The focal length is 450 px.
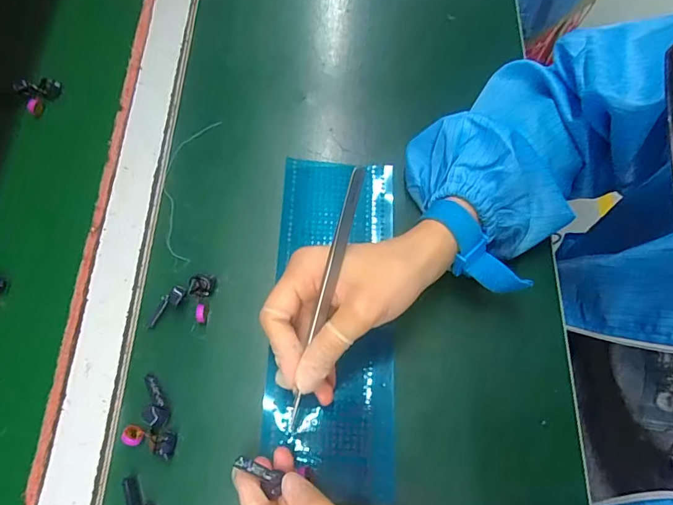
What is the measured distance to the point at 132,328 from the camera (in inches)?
12.23

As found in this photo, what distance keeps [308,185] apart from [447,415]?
0.651ft

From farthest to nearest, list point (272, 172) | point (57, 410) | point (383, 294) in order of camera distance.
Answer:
point (272, 172) > point (57, 410) > point (383, 294)

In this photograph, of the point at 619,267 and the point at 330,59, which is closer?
the point at 619,267

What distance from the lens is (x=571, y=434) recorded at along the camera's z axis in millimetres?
285

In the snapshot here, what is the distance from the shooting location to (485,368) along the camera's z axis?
30.4 centimetres

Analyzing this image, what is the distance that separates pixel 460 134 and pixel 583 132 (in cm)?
8.5

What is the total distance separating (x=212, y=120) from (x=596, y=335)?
0.343m

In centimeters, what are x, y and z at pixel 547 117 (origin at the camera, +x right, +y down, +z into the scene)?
(14.3, -9.1, 32.1)

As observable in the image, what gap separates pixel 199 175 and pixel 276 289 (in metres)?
0.152

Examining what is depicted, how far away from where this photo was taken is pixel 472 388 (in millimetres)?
300

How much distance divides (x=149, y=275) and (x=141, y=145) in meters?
0.113

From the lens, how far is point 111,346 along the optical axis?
0.302 metres

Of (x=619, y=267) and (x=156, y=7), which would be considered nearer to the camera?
(x=619, y=267)

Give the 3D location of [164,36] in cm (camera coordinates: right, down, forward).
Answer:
(-15.4, -19.2, 41.9)

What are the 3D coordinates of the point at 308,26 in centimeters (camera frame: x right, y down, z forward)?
(-2.7, -20.7, 43.5)

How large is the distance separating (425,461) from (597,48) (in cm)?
28.3

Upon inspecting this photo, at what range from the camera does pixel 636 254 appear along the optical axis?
0.289m

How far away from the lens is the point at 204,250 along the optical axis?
1.090ft

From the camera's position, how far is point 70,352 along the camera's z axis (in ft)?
0.984

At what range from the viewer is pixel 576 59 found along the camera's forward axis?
30.6 cm

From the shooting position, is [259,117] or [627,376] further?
[259,117]

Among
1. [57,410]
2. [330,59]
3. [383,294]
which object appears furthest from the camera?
[330,59]
